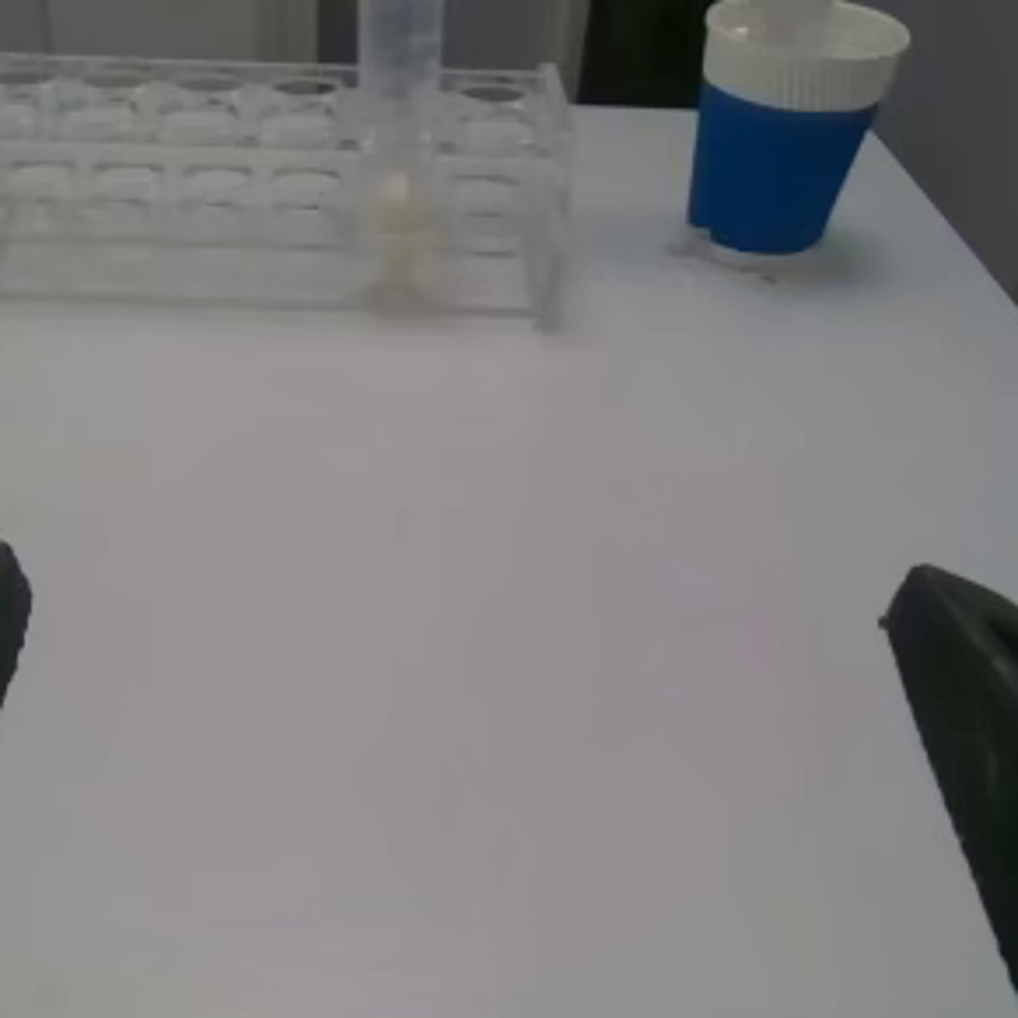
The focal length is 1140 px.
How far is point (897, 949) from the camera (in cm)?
25.3
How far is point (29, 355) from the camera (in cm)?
41.8
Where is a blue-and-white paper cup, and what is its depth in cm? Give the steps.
Pixel: (802, 71)
Endpoints: (701, 123), (861, 139)
Size in pixels = sqrt((861 - 701)^2 + (139 - 123)^2) = 161 px
Physical size: about 6.2 cm
Depth = focal length * physical size / size in pixels = 1140 * 6.2 / 161 = 43.9 cm
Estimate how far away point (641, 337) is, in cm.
43.9
